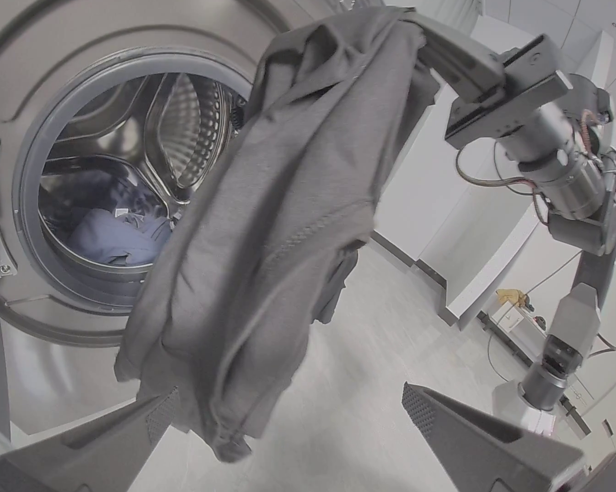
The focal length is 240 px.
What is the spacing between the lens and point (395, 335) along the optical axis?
1.16 metres

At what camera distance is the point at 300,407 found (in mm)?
578

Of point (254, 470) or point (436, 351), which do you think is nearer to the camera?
point (254, 470)

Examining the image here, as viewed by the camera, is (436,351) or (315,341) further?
(436,351)

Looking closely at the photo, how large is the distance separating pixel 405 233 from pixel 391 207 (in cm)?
31.7

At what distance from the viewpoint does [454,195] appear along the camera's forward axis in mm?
2202

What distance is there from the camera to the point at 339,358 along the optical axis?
0.83m

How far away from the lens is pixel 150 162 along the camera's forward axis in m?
0.43

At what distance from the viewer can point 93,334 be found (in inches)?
8.97

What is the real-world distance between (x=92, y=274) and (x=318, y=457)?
2.114 ft

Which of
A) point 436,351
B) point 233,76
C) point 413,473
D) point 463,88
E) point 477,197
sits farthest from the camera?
point 477,197

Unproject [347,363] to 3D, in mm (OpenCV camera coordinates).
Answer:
(155, 440, 825)

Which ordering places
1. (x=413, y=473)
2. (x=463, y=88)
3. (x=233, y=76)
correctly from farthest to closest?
(x=413, y=473), (x=233, y=76), (x=463, y=88)

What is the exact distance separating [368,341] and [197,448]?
0.83 m

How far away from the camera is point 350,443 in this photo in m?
0.54

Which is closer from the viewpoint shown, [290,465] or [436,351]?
[290,465]

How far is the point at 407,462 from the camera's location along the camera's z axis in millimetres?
545

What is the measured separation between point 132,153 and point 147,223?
6.49 inches

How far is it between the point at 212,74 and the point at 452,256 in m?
2.76

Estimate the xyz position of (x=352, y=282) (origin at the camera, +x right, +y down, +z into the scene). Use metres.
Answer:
(0.279, 0.221, 1.449)

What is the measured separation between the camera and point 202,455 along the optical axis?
1.165 ft

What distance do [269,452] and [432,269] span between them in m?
2.59

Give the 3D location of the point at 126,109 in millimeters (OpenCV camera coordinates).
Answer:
(-320, -259, 328)
